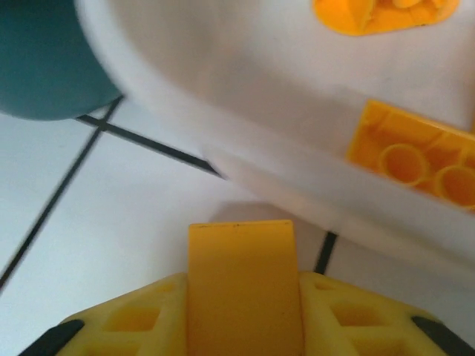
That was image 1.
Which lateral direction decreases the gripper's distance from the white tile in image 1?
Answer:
left
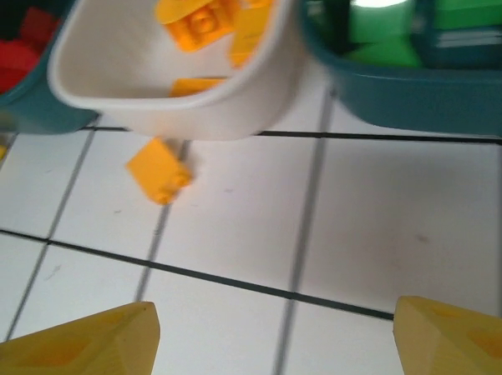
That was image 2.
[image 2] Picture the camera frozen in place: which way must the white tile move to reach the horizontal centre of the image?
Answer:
left
